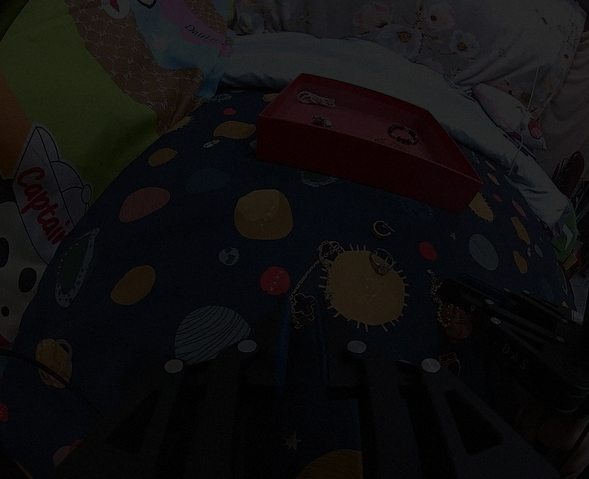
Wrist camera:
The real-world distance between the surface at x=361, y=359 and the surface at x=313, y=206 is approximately 0.149 m.
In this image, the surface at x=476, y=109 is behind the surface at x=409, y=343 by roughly 0.597 m.
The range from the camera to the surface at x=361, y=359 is 0.066 m.
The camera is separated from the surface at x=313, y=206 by 0.200 m.
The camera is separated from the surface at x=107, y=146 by 0.175 m.
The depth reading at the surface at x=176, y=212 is 0.176 m.
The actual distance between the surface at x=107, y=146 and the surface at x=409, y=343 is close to 0.312 m.
